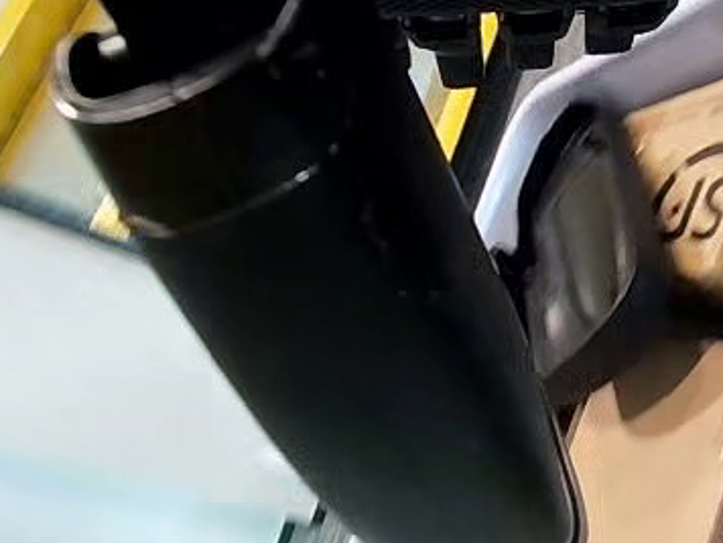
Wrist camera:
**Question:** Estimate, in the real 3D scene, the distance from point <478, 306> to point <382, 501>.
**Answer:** 0.027 m

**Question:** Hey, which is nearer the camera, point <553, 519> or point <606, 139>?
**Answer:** point <553, 519>

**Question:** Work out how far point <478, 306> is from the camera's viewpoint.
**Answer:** 0.066 m

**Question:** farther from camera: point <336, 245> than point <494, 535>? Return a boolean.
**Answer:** false

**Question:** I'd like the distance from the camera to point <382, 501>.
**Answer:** 0.076 m

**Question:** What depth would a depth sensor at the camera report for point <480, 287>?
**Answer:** 0.066 m

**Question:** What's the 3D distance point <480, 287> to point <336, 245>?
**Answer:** 0.018 m

